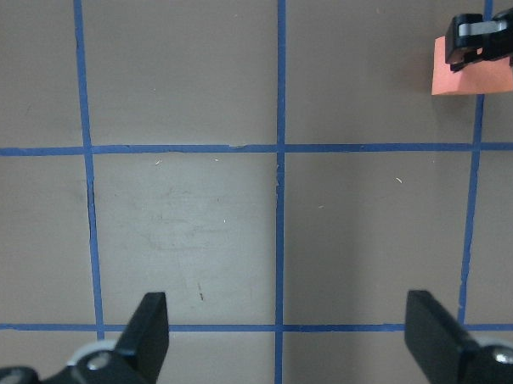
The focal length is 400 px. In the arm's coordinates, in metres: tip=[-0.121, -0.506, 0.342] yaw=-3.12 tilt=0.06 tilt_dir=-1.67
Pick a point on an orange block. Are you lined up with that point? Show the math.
Orange block: at (487, 76)
Going straight down, the gripper lands at: (271, 194)
Error right in the picture ≈ 0.226 m
Error up in the picture ≈ 0.129 m
Picture right, in the arm's axes = (cos(yaw), sin(yaw)) = (cos(-3.12), sin(-3.12)) = (-1.000, -0.022)
Picture up, in the arm's axes = (-sin(yaw), cos(yaw)) = (0.022, -1.000)
Move = error right × picture right + error up × picture up = 0.226 × (-1.000, -0.022) + 0.129 × (0.022, -1.000) = (-0.223, -0.134) m
New position = tip + move = (-0.121, -0.506) + (-0.223, -0.134) = (-0.344, -0.640) m
Distance to move = √((-0.223)² + (-0.134)²) = 0.260 m
Lined up (within 0.02 m)? 0.260 ≥ 0.02, so no
